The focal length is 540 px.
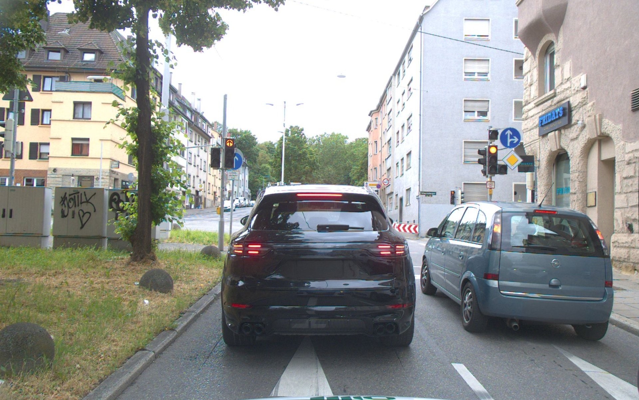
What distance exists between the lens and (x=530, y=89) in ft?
58.1

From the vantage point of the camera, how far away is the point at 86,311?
20.2ft

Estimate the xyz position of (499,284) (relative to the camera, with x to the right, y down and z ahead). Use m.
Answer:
(2.02, 0.97, 6.23)

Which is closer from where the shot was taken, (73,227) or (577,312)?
(577,312)

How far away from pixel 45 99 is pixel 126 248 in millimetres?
44002

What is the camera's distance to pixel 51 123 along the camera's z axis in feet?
164

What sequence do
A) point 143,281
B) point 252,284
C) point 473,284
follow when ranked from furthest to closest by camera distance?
point 143,281
point 473,284
point 252,284

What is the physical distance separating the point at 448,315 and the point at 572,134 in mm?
9371

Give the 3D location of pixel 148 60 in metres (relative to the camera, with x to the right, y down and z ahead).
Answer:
(-3.17, -2.34, 9.69)

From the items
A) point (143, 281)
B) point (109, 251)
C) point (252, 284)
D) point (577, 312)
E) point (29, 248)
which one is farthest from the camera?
point (29, 248)

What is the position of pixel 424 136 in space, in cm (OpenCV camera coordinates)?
(676, -387, 3647)

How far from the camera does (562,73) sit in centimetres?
1532

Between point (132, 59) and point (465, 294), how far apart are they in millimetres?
6993

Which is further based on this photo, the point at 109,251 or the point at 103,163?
the point at 103,163

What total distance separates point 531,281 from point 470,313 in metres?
0.90

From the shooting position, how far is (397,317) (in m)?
4.96

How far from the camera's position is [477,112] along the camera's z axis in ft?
130

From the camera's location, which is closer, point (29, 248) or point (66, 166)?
point (29, 248)

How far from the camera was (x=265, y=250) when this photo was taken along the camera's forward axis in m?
4.98

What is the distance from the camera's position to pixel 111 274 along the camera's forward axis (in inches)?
341

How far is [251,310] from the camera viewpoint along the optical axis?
16.2 ft

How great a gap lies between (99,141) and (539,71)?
3927 centimetres

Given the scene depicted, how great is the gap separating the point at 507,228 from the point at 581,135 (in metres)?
9.29
